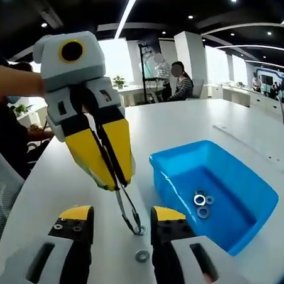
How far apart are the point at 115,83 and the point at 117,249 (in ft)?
10.75

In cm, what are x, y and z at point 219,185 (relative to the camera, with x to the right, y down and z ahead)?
(13.0, 6.8, 18.3)

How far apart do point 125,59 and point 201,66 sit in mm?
2440

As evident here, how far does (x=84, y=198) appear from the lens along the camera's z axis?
0.596ft

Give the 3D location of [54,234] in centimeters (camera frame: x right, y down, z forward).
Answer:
(-5.0, 5.6, 5.2)

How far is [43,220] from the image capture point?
0.13m

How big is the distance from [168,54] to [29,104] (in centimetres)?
493.1

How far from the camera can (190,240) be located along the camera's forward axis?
57mm

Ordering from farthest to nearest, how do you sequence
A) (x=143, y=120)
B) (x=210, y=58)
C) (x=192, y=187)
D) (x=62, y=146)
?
(x=210, y=58) > (x=143, y=120) > (x=62, y=146) > (x=192, y=187)

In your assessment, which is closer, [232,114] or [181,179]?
[181,179]

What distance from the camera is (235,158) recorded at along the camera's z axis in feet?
0.54

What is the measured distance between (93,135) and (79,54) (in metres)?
0.10

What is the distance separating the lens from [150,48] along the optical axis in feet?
5.17

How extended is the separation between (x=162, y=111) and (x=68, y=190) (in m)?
0.53

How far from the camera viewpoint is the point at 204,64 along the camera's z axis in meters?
3.47

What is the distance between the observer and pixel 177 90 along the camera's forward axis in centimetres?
204.9

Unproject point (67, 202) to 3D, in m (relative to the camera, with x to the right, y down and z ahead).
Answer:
(-0.117, 0.097, 0.173)

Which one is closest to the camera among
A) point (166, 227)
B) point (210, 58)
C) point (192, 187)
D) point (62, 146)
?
point (166, 227)

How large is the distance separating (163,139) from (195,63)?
426.9 cm

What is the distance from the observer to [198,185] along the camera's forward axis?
0.19 metres

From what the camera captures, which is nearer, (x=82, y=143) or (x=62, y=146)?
(x=82, y=143)

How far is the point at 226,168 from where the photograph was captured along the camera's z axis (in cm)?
18.1

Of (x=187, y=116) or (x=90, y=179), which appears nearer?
(x=90, y=179)
